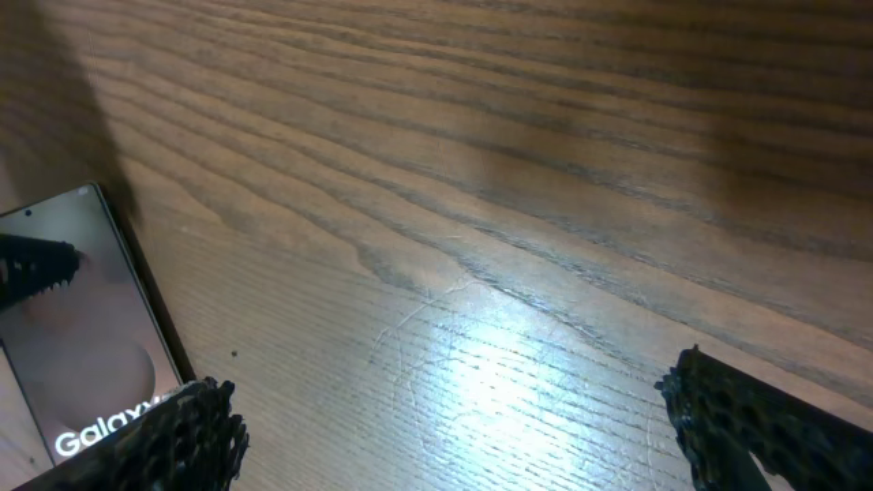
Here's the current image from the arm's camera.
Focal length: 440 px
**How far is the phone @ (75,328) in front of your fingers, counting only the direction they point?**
Estimated 4.8 inches.

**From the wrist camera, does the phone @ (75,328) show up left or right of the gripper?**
Should be left.

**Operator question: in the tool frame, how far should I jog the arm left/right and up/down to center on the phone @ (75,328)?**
It's 7.6 inches left and 2.7 inches down.

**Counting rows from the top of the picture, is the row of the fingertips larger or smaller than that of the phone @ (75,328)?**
The row number is larger for the fingertips.

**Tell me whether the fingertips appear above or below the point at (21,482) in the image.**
In the image, the fingertips are above the point at (21,482).

